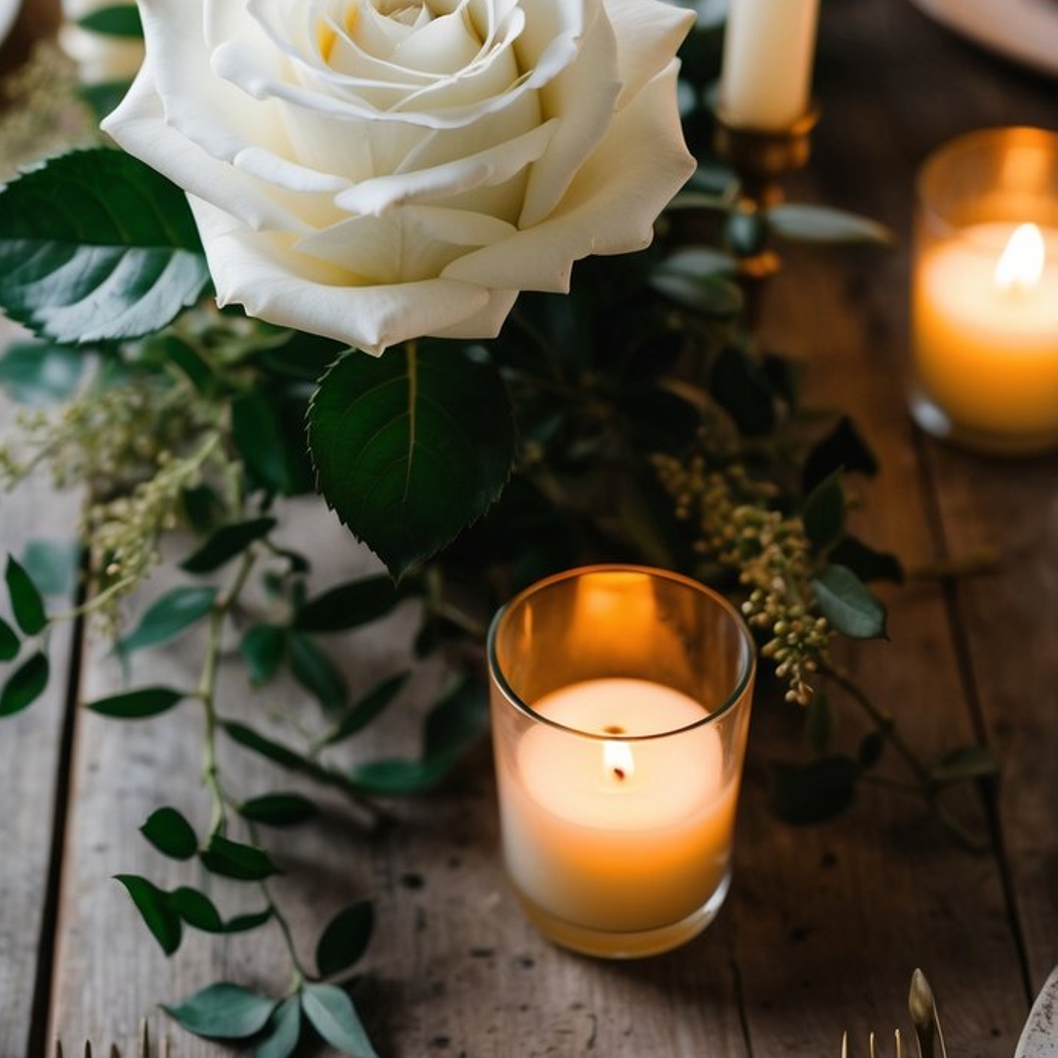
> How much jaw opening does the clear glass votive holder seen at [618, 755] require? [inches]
Maybe 2.1 inches.
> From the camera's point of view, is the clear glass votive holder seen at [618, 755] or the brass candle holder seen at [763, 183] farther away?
The brass candle holder, I'd say.
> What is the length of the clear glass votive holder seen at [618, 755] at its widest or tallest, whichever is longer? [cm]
I'd say 8.5 centimetres.
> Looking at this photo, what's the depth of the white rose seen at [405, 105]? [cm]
About 56.2 centimetres from the camera.
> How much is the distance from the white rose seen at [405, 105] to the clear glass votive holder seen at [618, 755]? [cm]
15.1 centimetres or so.
